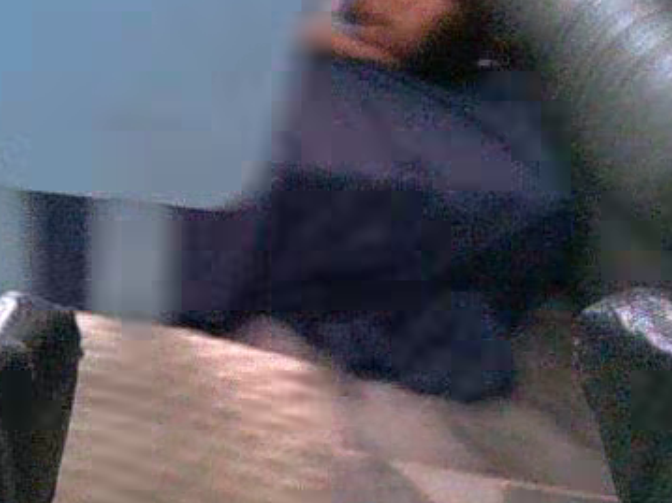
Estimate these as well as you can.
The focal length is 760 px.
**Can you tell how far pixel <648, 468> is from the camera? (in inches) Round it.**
Roughly 4 in.

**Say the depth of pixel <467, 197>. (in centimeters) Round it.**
About 94 cm.

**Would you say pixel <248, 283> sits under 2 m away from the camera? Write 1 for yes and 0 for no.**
1

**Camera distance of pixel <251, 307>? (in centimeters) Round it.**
Roughly 100 cm.

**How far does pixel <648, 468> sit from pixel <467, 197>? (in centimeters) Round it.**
About 86 cm apart.

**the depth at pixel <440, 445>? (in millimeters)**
Pixel <440, 445> sits about 922 mm away.

